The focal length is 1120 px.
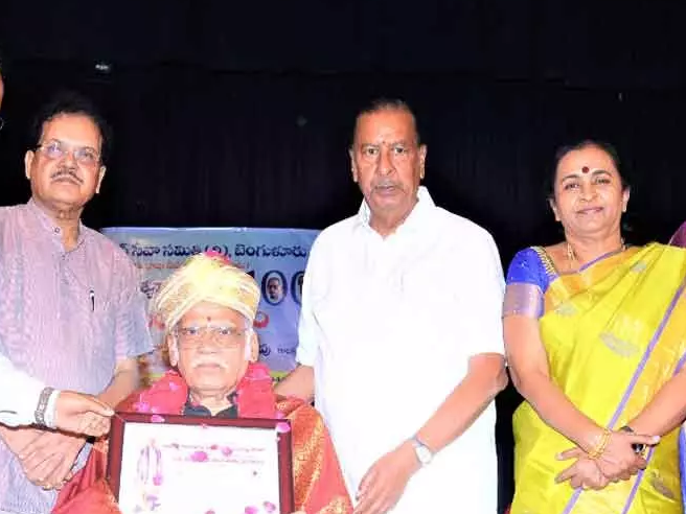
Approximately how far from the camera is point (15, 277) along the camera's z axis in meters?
3.15

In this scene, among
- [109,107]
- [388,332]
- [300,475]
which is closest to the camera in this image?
[300,475]

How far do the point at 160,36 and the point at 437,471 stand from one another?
159 inches

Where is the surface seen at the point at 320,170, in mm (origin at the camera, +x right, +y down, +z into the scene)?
(-139, -533, 6936)

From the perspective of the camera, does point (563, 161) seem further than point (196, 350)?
Yes

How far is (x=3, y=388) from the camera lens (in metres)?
2.83

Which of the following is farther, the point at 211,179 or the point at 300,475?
the point at 211,179

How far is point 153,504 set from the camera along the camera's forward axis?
248 centimetres

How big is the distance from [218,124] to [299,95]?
53 cm

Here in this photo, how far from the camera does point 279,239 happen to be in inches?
261

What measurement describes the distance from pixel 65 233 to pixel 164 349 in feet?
2.04

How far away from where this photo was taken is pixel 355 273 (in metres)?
3.33

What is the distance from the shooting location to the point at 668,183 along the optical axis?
7371 mm

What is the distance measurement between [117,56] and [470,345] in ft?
12.6

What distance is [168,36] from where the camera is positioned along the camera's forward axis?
21.2 ft

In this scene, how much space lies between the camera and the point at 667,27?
7.10 m

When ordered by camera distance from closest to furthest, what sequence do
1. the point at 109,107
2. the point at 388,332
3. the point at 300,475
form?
the point at 300,475
the point at 388,332
the point at 109,107

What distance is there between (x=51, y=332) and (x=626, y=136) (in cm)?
503

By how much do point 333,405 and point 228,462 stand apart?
754mm

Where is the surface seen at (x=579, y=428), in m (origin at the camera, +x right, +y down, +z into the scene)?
(0.63, 0.46, 2.98)

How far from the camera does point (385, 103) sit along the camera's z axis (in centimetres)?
333

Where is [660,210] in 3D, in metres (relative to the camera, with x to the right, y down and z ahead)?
(2.07, -0.30, 7.35)

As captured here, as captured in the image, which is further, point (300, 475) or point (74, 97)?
point (74, 97)
